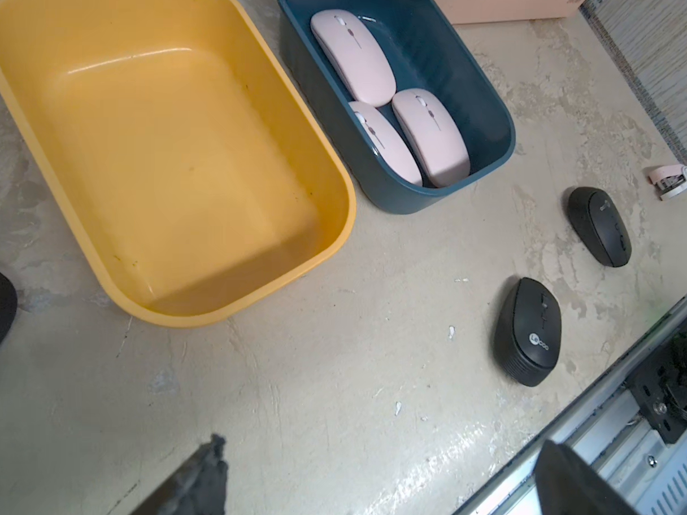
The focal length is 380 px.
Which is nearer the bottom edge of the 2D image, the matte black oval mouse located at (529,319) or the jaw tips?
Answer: The jaw tips.
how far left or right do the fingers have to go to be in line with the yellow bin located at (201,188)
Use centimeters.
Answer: Left by 14.7 centimeters.
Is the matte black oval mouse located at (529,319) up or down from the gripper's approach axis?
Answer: Down.
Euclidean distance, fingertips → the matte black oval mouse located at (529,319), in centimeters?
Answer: 27.9 centimeters.
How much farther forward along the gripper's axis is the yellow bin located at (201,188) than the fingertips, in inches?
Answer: 8.7 inches.
